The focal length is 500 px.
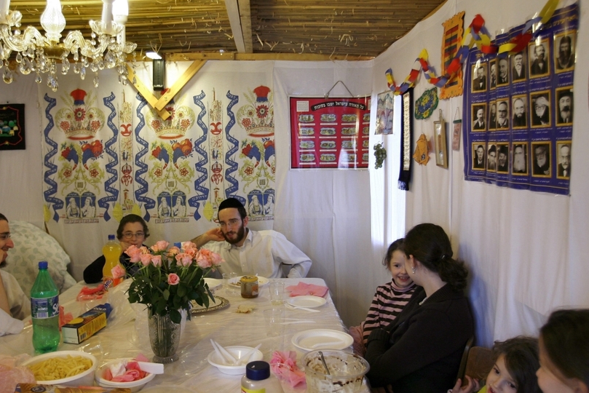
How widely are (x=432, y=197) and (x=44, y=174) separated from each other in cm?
317

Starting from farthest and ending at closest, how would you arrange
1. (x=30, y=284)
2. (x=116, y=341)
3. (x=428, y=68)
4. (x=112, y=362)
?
(x=30, y=284) → (x=428, y=68) → (x=116, y=341) → (x=112, y=362)

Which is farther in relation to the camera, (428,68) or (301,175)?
(301,175)

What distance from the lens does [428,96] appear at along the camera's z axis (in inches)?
119

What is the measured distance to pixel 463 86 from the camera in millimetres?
2510

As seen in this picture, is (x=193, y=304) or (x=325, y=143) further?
(x=325, y=143)

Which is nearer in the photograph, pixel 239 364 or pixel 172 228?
pixel 239 364

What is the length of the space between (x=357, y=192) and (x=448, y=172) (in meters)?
1.66

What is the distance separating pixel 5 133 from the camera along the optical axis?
4.16 m

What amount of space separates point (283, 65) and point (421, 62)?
4.89 ft

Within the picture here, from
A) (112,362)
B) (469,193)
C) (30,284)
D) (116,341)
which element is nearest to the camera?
(112,362)

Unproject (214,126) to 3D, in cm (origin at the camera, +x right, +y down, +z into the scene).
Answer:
(-69, -60, 423)

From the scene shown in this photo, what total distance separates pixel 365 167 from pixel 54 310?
3.02 m

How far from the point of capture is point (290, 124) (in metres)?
4.29

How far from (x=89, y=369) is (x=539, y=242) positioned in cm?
163

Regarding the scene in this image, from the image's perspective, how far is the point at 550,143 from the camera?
1826 mm

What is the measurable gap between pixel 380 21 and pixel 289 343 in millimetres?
2086

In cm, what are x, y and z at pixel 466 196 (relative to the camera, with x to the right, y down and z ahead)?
(82, 0, 251)

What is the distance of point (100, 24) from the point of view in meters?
1.91

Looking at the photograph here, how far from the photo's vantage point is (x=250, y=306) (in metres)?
2.59

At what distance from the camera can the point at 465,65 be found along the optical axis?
8.18 feet

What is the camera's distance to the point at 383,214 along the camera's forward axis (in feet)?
13.2

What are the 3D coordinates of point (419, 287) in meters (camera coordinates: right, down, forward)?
(0.61, 0.44, 2.53)
